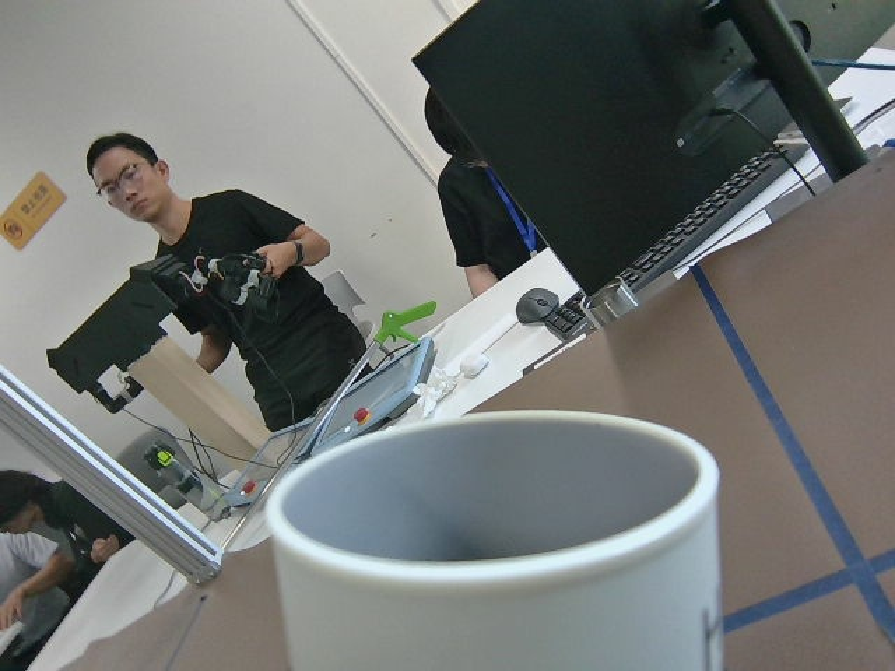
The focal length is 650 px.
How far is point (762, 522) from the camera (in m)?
0.393
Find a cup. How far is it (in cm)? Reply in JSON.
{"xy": [520, 538], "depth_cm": 16.1}
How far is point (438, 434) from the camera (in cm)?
15.9
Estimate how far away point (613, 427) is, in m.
0.148
